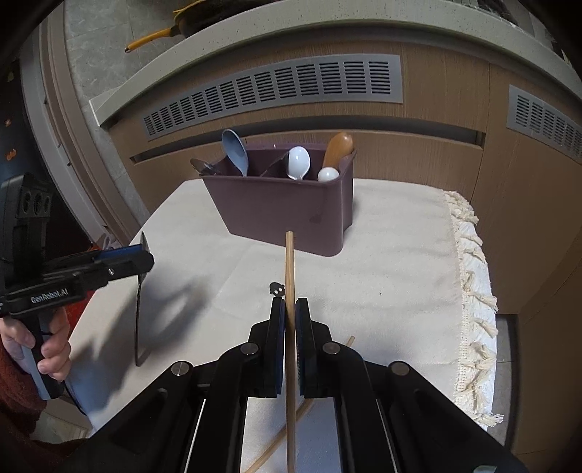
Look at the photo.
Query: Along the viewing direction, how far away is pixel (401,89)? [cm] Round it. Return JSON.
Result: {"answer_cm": 24}
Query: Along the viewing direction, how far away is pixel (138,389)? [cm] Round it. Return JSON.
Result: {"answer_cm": 18}
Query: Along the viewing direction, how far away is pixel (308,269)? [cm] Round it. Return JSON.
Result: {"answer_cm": 26}
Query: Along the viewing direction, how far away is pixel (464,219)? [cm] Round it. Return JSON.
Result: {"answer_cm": 26}
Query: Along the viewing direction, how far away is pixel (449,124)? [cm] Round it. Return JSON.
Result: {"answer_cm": 24}
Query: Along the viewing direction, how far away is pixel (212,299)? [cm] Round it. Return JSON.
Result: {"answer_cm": 25}
